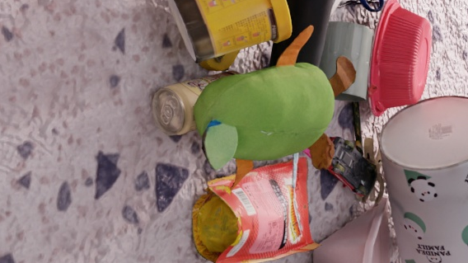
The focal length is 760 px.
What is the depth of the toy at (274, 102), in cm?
89.1
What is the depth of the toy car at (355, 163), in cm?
113.4
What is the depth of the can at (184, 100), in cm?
89.9
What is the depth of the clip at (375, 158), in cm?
119.9
